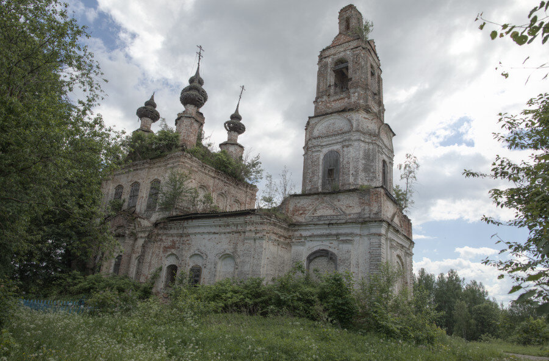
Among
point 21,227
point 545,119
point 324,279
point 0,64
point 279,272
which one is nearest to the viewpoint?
point 545,119

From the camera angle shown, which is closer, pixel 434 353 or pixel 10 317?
pixel 10 317

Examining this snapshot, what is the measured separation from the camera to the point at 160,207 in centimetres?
2003

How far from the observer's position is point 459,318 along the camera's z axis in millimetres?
33719

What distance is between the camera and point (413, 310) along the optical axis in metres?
11.2

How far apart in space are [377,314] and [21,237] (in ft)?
35.1

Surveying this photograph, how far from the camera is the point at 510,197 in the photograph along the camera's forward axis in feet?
25.7

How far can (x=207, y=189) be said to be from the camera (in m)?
22.4

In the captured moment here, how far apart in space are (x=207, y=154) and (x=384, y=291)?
16.0m

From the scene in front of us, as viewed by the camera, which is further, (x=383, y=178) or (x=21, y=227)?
(x=383, y=178)

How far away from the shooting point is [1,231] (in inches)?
365

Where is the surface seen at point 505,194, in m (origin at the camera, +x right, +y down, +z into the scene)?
(5.26, 0.33, 8.01)

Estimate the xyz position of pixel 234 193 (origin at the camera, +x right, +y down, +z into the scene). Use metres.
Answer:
(-2.78, 0.91, 24.47)

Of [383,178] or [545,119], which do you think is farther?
[383,178]

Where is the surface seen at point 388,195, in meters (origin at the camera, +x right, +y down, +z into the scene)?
(4.99, 0.65, 15.34)

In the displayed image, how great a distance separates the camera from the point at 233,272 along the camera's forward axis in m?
15.1

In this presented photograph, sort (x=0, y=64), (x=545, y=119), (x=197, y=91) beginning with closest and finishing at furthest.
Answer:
(x=545, y=119) → (x=0, y=64) → (x=197, y=91)

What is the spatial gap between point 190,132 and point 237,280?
11986mm

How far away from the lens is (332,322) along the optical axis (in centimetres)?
1097

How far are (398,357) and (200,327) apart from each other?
16.9ft

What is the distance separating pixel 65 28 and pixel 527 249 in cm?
1195

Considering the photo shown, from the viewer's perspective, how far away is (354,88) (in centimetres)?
1773

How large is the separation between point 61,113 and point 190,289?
8058mm
